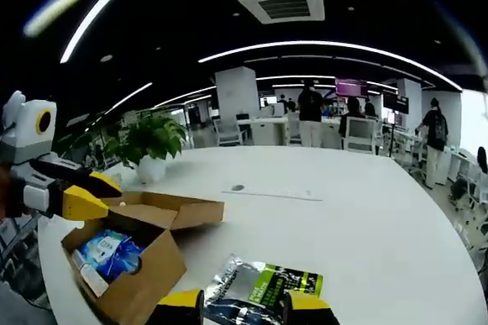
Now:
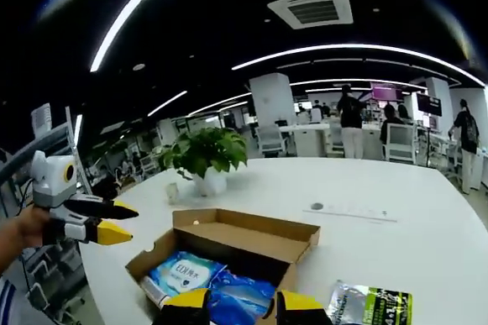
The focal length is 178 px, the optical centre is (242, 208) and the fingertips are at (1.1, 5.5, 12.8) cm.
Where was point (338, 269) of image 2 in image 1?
[238, 244]
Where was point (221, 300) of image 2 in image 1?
[115, 263]
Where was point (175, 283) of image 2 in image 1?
[96, 255]
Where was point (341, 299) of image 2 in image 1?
[231, 273]
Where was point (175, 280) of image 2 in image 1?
[97, 253]
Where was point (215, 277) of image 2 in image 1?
[119, 247]
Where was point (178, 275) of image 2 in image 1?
[100, 249]
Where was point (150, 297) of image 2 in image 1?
[75, 266]
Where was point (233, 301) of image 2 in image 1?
[122, 264]
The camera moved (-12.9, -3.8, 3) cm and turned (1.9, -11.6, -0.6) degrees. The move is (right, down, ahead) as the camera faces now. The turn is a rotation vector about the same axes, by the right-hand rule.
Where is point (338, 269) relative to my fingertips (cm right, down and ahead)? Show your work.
Match in image 1: (238, 244)
Lens distortion: too large to triangulate
Depth ≈ 29.3 cm
Right of the camera ≈ 18.4 cm
Down from the camera ≈ 11.7 cm
Offset = (right, down, depth) − fingertips = (18.4, 11.7, 29.3) − (1.1, 5.5, 12.8) = (17.3, 6.2, 16.5) cm
Between the fingers? no
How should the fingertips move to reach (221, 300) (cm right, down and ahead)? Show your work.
Match in image 1: (115, 263)
Lens distortion: too large to triangulate
Depth ≈ 23.2 cm
Right of the camera ≈ -3.1 cm
Down from the camera ≈ 13.3 cm
Offset = (right, down, depth) − fingertips = (-3.1, 13.3, 23.2) − (1.1, 5.5, 12.8) = (-4.2, 7.8, 10.4) cm
Between the fingers? no
